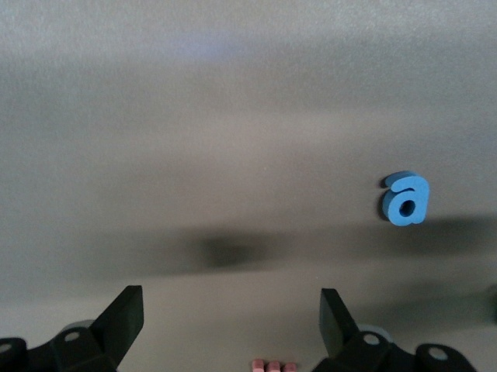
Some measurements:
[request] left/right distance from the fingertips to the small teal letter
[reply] For the small teal letter: 0.101 m to the right.
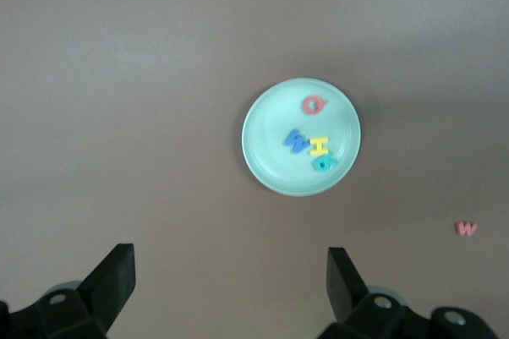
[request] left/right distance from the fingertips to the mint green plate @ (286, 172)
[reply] For the mint green plate: 0.070 m to the right.
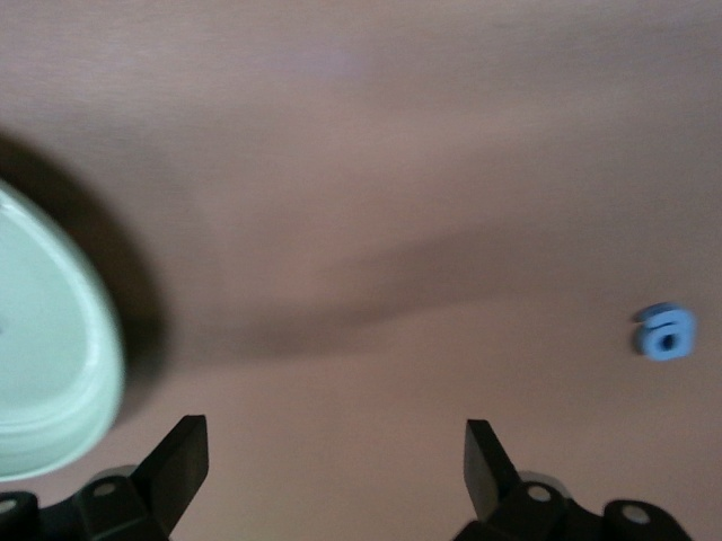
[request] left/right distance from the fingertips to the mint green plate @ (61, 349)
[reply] For the mint green plate: 0.153 m to the left.
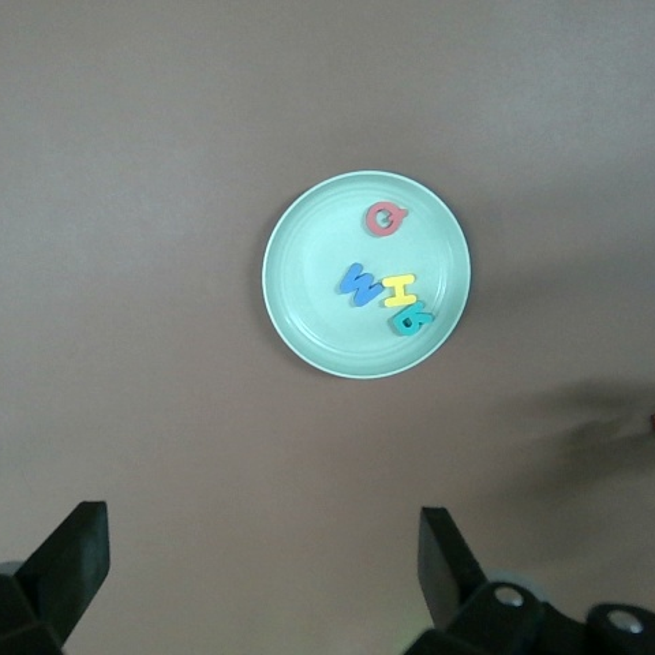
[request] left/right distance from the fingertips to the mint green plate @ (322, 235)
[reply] For the mint green plate: 0.034 m to the right.
